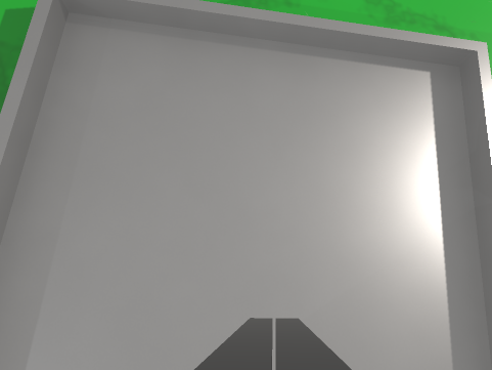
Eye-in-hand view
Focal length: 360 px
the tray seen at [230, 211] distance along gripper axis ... 70 millimetres
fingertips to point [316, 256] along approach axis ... 67 millimetres
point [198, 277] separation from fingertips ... 66 millimetres
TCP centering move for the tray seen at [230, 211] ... Left: 21 millimetres and up: 16 millimetres
